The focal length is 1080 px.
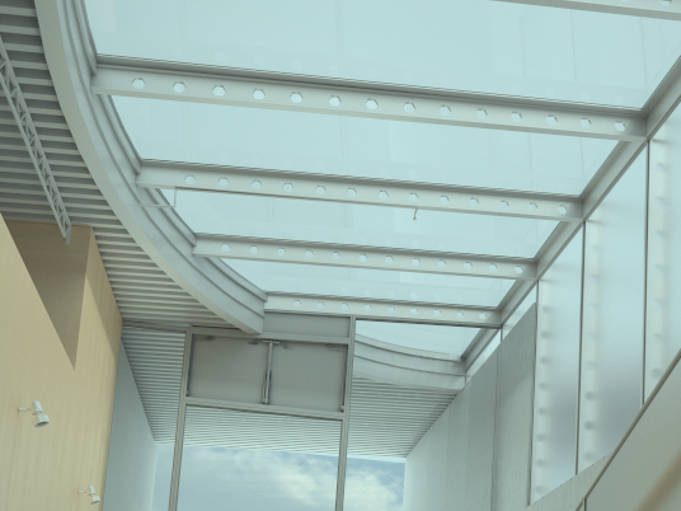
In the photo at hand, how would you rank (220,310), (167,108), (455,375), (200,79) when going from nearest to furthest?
(200,79)
(167,108)
(220,310)
(455,375)

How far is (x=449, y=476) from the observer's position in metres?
13.3

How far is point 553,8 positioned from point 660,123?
1.60 metres

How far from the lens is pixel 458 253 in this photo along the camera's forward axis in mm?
12524

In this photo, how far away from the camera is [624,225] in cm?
972

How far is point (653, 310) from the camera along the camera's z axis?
8.63 metres

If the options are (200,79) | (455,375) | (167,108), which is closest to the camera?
(200,79)

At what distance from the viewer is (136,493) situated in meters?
12.9

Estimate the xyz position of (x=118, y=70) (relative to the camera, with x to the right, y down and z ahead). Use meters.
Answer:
(-1.68, -1.34, 9.13)

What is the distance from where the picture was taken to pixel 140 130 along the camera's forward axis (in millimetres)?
10143

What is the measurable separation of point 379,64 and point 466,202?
93.0 inches

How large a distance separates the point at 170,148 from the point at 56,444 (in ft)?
9.36

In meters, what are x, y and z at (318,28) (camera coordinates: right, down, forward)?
(-0.14, -1.59, 8.59)

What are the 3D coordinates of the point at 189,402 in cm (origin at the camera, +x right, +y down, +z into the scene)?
(-183, 178, 1334)

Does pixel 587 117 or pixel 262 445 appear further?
pixel 262 445

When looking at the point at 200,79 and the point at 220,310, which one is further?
the point at 220,310

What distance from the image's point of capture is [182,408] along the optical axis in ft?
43.6

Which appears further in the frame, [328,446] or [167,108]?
[328,446]

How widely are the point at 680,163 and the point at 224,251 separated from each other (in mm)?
5762

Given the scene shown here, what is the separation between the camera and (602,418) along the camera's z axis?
9.47m

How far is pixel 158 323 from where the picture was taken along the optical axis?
13716 mm

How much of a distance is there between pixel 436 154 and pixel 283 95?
5.77 ft

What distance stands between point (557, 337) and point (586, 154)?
2.10 m
